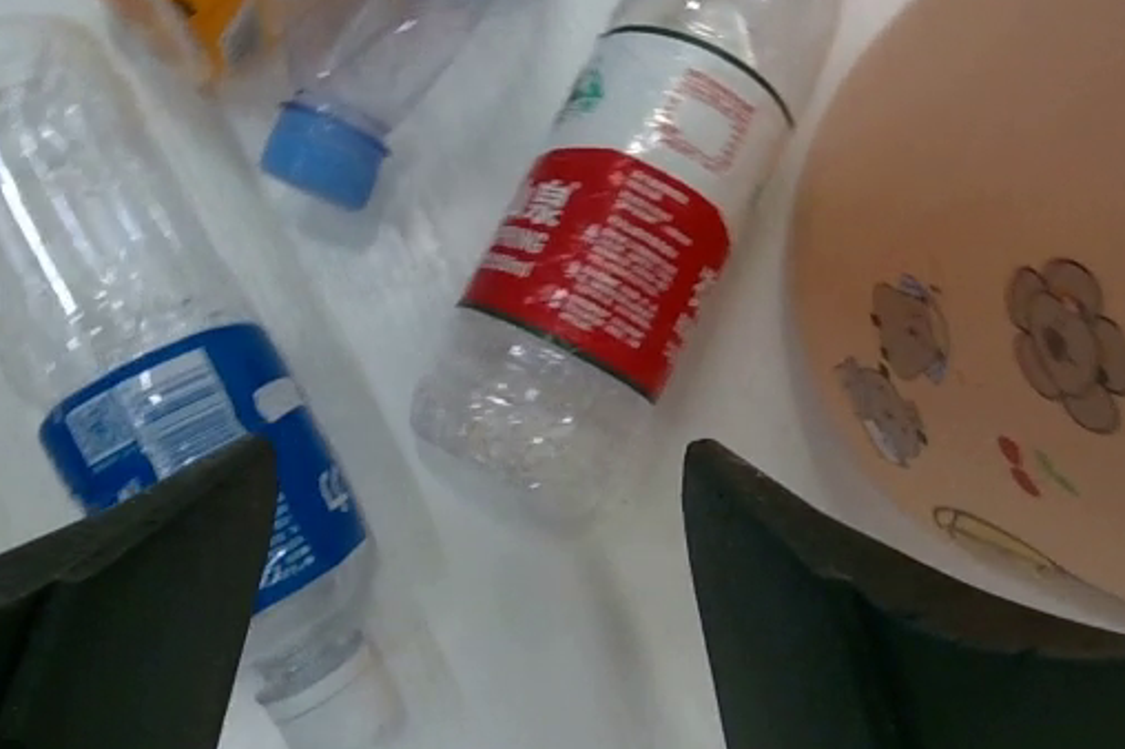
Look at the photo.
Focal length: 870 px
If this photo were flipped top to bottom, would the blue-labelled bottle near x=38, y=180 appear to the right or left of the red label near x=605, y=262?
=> Left
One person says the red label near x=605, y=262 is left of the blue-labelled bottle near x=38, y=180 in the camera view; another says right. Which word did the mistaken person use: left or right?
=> Left
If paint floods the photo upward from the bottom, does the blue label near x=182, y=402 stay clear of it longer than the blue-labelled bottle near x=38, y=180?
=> No
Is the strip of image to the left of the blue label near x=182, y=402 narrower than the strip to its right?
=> Yes
